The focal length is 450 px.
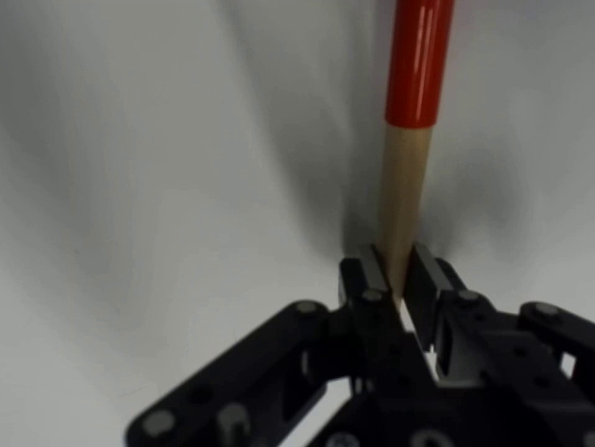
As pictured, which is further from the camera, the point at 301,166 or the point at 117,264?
the point at 117,264

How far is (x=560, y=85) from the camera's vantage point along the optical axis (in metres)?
0.132

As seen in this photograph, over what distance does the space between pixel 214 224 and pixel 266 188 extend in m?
0.029

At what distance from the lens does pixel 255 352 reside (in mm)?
102

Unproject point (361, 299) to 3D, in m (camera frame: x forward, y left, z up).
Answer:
(0.126, -0.018, -0.021)

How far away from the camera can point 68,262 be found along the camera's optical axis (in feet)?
0.683

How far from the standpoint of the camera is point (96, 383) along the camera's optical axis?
0.254 metres

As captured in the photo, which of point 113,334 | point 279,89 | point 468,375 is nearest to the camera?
point 468,375

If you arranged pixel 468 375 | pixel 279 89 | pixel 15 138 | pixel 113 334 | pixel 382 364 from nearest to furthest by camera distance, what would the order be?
pixel 382 364 → pixel 468 375 → pixel 279 89 → pixel 15 138 → pixel 113 334

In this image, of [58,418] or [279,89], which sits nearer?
[279,89]

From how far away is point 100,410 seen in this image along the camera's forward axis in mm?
267

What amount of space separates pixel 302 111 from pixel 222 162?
36 mm

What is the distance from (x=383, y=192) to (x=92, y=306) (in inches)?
6.07

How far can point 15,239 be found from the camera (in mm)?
206

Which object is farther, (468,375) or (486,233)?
(486,233)

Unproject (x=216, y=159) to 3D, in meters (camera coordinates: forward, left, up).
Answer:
(0.167, 0.030, 0.023)

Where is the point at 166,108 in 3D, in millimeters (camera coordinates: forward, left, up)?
(160, 46, 40)

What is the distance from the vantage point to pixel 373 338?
0.102m

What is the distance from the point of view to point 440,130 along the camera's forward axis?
0.479 feet

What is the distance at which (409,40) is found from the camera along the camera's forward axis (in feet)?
0.386

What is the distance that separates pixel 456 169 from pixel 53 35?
14.3 cm

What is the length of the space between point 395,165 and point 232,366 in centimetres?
7.7

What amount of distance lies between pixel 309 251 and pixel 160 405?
102mm
